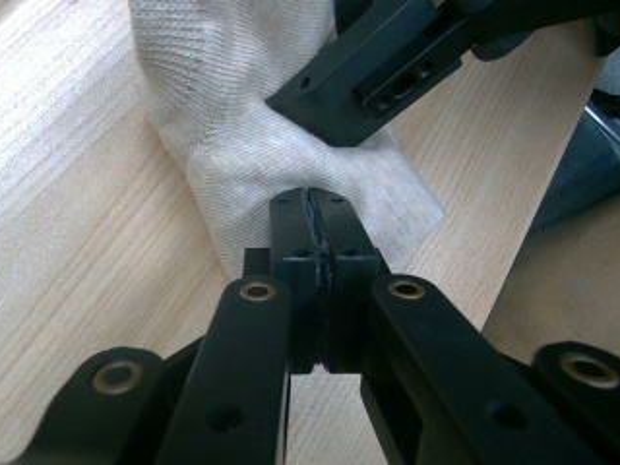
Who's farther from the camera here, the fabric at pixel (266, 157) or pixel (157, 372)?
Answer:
The fabric at pixel (266, 157)
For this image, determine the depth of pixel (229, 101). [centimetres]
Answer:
Approximately 10.1 centimetres
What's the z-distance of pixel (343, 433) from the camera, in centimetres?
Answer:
Approximately 12.3 centimetres
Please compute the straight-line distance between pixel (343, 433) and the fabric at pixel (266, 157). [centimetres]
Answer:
Approximately 8.2 centimetres
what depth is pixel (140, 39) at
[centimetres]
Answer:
Approximately 7.9 centimetres
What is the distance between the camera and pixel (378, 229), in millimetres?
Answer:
Approximately 109 millimetres
